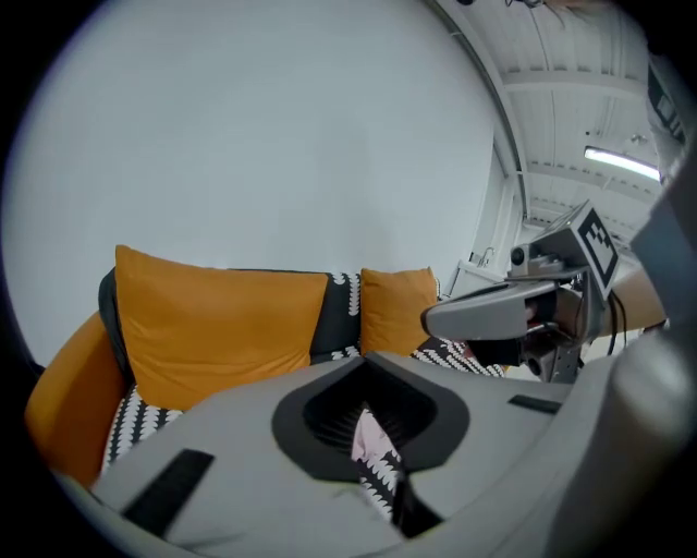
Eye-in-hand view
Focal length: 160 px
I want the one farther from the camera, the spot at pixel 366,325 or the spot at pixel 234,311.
Out of the spot at pixel 366,325 and the spot at pixel 234,311, the one further from the camera is the spot at pixel 366,325.
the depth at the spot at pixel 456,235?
Along the camera's viewing axis, the spot at pixel 456,235 is 112.9 centimeters out.
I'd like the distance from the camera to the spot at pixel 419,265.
By my estimate, the spot at pixel 419,265 is 94.7 centimeters from the camera.
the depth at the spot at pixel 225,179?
From the viewpoint of this photo, the spot at pixel 225,179 is 36.5 centimeters away.
